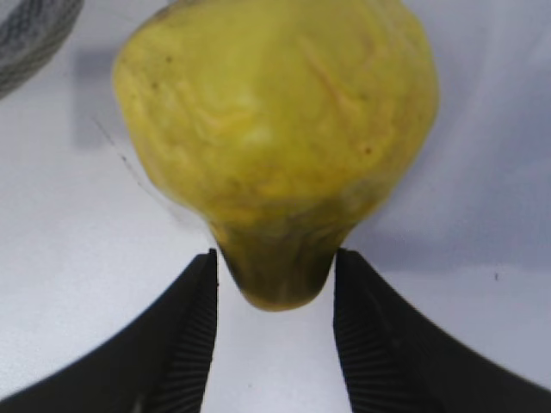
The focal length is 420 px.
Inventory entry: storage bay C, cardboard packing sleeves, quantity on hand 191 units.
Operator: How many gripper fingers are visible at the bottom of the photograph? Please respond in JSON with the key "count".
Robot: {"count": 2}
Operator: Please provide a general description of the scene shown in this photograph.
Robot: A rounded yellow object that narrows towards the bottom, resembling a piece of fruit, is seen close up near the dark fingers of a gripper. The background is a pale, plain surface with soft shadows. Part of a dark grey curved object is visible in the upper left corner.
Operator: How much more distant from the viewpoint is pixel 99,295 than pixel 467,385 (inches)? Leave out the unit.
Robot: 3.6
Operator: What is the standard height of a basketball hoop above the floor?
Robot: 10 feet (about 3.05 metres)
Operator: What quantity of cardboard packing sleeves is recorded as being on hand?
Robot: The recorded quantity on hand is 191 units.
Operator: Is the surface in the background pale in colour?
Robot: Yes, the background surface is pale.
